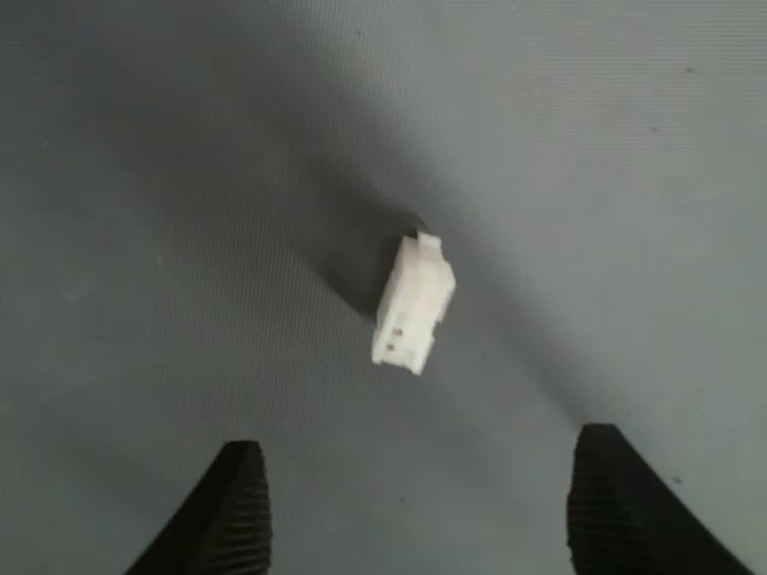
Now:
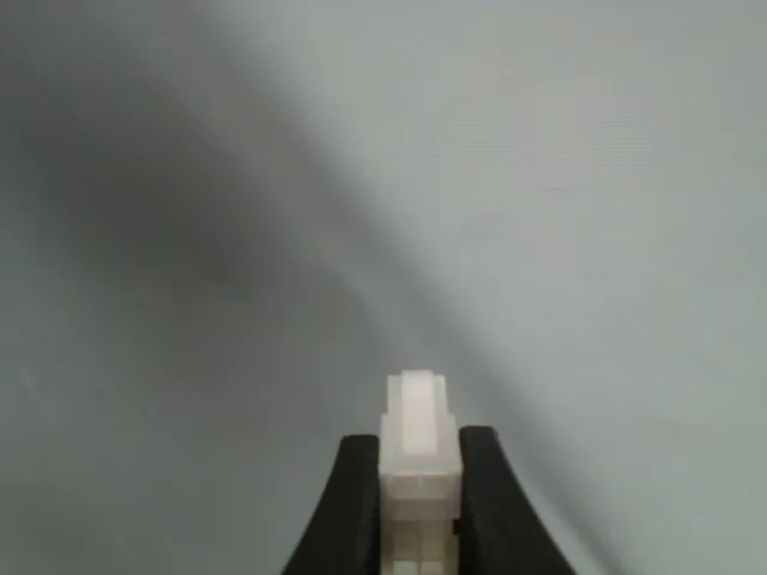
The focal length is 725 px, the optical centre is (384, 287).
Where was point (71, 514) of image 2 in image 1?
[204, 412]
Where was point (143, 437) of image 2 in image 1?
[274, 339]
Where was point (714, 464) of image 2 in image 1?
out of view
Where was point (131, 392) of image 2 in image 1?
[263, 293]
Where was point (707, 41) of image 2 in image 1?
out of view
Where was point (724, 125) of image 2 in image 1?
out of view
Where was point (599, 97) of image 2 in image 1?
out of view
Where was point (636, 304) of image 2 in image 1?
out of view
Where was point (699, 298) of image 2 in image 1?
out of view
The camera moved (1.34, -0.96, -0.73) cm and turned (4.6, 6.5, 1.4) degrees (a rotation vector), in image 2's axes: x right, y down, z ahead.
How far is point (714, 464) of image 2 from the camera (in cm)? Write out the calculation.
Match in image 1: out of view, so can't triangulate
Depth ~ 21.9 cm
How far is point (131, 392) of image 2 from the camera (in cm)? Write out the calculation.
Match in image 1: (263, 293)
Lens distortion: small
Without the rotation = (263, 293) rotated by (-4.6, -6.5, -1.4) degrees = (177, 356)
Disparity in x = 177 - 131 = 46 px
Pixels from centre = 177 - 384 = -207 px
Depth = (focal length * move right - pixels from centre * move ahead) / disparity = (725 * 1.34 - (-207) * (-0.73)) / 46 = (971.5 - 151.11) / 46 = 820.39 / 46 = 17.8 cm
